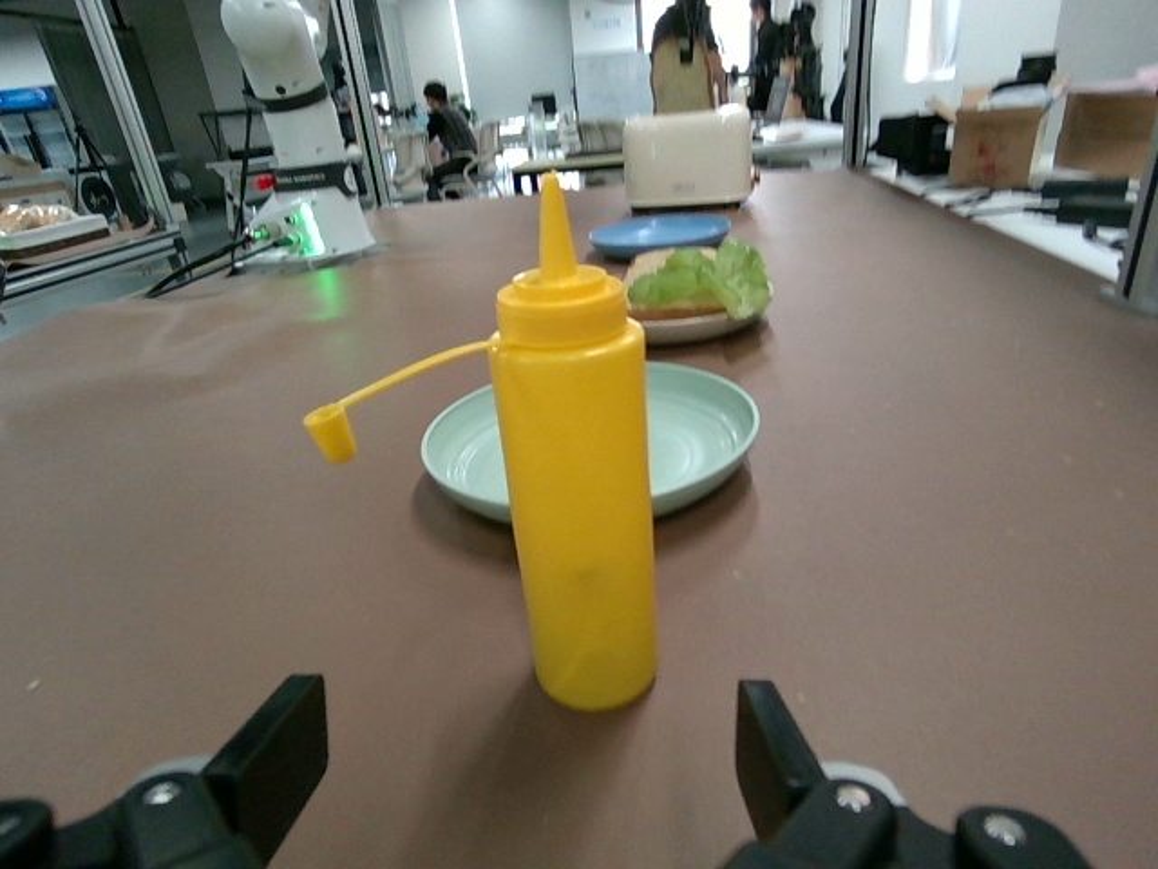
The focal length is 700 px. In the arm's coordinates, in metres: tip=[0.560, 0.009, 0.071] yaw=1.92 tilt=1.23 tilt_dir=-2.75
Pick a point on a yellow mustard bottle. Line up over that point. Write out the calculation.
Yellow mustard bottle: at (569, 375)
Where the gripper would land: below the picture
Gap right in the picture ≈ 0.014 m
Gap up in the picture ≈ 0.067 m
Picture right, in the arm's axes = (cos(yaw), sin(yaw)) = (cos(1.92), sin(1.92)) = (-0.342, 0.940)
Picture up, in the arm's axes = (-sin(yaw), cos(yaw)) = (-0.940, -0.342)
Move = gap right × picture right + gap up × picture up = 0.014 × (-0.342, 0.940) + 0.067 × (-0.940, -0.342) = (-0.068, -0.010) m
Goal = tip + move = (0.560, 0.009) + (-0.068, -0.010) = (0.492, -0.001) m
Length of the move = √((-0.068)² + (-0.010)²) = 0.069 m
Lined up already (within 0.02 m)? 0.069 ≥ 0.02, so no
